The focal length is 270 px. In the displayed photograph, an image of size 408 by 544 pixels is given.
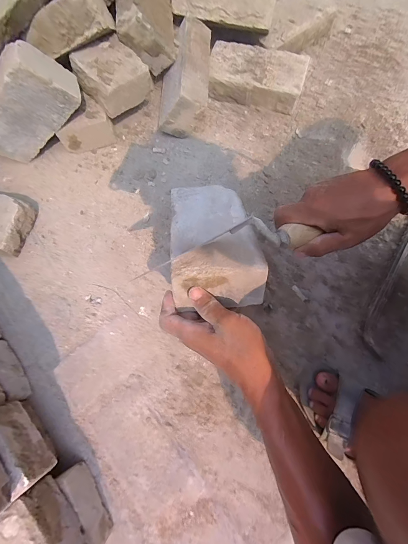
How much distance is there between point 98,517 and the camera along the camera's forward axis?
1.272 ft

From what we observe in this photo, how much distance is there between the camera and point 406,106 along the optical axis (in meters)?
0.590

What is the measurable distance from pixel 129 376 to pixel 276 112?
0.614 meters

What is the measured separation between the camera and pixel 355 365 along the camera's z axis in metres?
0.477

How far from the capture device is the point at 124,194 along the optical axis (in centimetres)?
56.3

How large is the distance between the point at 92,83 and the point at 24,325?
45.0 centimetres

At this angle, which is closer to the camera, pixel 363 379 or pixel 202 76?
pixel 363 379

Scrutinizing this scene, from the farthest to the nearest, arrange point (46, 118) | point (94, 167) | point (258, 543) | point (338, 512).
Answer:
point (94, 167) → point (46, 118) → point (258, 543) → point (338, 512)

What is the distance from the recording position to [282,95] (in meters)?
0.554

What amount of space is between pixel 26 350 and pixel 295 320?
1.546 feet

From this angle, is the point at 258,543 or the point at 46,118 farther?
the point at 46,118

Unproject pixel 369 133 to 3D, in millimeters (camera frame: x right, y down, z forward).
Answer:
(356, -298, 577)

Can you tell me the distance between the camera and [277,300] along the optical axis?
19.97 inches

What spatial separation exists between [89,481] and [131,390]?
0.131 metres

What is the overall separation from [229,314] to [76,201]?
17.62 inches

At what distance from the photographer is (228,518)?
42.2 centimetres

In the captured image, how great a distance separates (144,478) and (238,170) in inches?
22.91

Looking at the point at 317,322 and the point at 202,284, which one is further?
the point at 317,322

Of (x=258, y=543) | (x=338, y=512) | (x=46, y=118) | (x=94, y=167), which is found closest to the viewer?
(x=338, y=512)

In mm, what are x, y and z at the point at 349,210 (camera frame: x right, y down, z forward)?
(148, -63, 276)

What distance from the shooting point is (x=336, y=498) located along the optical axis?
25.9 cm

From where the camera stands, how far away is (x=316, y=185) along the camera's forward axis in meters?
0.298

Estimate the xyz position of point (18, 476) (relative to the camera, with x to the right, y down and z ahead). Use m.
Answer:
(-0.209, 0.231, 0.317)
